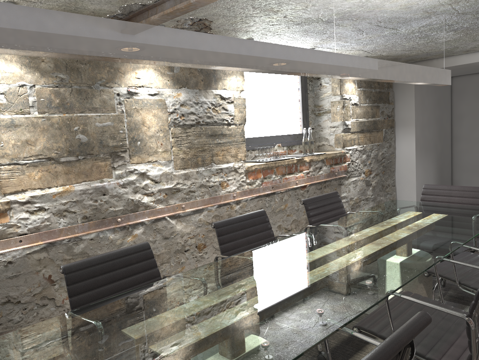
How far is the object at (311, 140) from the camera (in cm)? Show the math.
Endpoints: (310, 127), (311, 154)
Physical size ≈ 30.3 cm
Apparent size = √((311 - 310)² + (154 - 127)²) = 27 px
Focal length ≈ 410 px
Distance from the camera = focal length · physical size / apparent size = 410 · 30.3 / 27 = 460.1 cm
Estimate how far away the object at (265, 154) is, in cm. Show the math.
Endpoints: (254, 156), (274, 156)
Physical size ≈ 20.4 cm
Apparent size = 274 - 254 = 20 px
Distance from the camera = focal length · physical size / apparent size = 410 · 20.4 / 20 = 418.2 cm
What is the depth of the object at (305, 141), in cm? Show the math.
Endpoints: (304, 127), (306, 154)
Physical size ≈ 29.4 cm
Apparent size = √((306 - 304)² + (154 - 127)²) = 27 px
Distance from the camera = focal length · physical size / apparent size = 410 · 29.4 / 27 = 446.4 cm
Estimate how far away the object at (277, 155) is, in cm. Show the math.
Endpoints: (268, 155), (286, 154)
Physical size ≈ 18.9 cm
Apparent size = √((286 - 268)² + (155 - 154)²) = 18 px
Distance from the camera = focal length · physical size / apparent size = 410 · 18.9 / 18 = 430.5 cm
